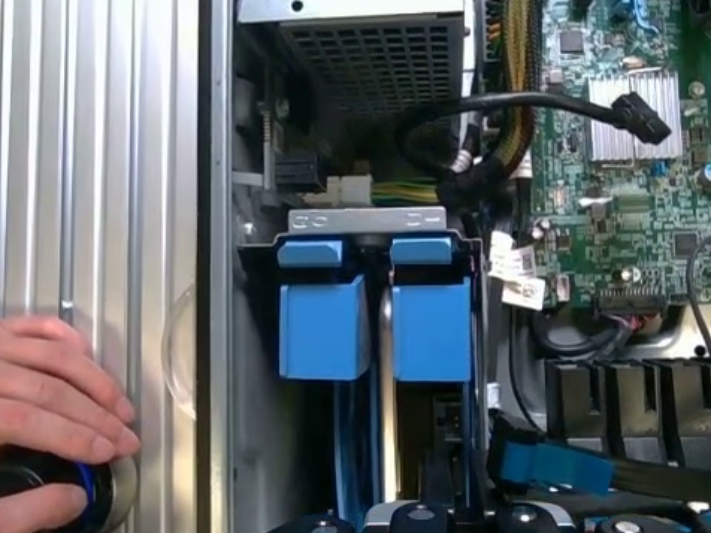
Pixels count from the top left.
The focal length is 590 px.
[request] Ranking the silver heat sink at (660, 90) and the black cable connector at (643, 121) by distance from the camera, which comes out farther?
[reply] silver heat sink
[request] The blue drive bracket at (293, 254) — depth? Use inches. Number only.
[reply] 6.4
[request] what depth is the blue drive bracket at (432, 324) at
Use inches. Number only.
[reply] 6.4
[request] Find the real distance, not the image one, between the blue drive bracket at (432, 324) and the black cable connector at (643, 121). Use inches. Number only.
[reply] 5.4
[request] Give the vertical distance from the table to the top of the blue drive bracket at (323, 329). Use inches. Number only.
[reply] 6.4
